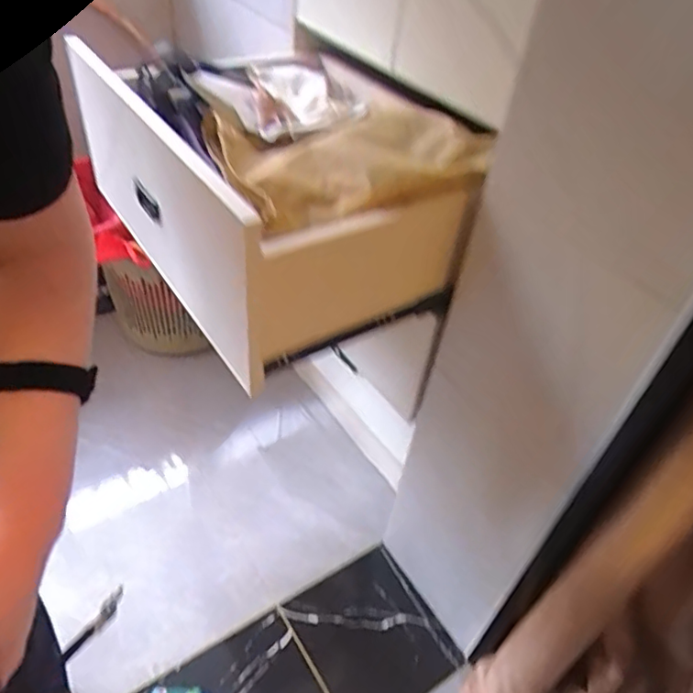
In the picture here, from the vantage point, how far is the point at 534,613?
95.4cm

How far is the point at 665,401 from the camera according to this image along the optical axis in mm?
641

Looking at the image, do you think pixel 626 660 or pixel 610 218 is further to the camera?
pixel 626 660

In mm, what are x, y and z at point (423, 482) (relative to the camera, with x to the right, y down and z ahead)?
(150, 266, 1116)

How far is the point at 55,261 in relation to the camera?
1.382 feet

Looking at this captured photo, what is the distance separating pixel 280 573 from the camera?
1241 mm

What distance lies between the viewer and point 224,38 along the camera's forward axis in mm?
1442

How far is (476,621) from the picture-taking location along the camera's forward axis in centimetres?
108.8

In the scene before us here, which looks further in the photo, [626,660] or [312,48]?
[312,48]

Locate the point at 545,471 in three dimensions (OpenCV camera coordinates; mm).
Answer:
(287, 180, 822)

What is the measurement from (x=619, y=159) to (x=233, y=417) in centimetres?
128.9

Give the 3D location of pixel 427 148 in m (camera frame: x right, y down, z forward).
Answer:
(0.114, -0.278, 0.804)

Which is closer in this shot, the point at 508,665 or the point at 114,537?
the point at 508,665

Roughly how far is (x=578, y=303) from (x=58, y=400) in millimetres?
514

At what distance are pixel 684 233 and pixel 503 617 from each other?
2.715ft

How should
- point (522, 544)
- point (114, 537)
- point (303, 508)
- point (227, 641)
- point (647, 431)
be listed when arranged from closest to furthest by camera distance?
point (647, 431) → point (522, 544) → point (227, 641) → point (114, 537) → point (303, 508)

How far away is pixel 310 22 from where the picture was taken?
3.729ft

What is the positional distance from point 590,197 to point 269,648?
102.7cm

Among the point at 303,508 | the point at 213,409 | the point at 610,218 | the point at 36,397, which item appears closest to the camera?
the point at 36,397

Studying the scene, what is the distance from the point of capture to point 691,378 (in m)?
0.597

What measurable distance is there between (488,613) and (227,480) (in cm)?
68.2

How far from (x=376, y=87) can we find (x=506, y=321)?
563 mm

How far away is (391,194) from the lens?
0.701 metres
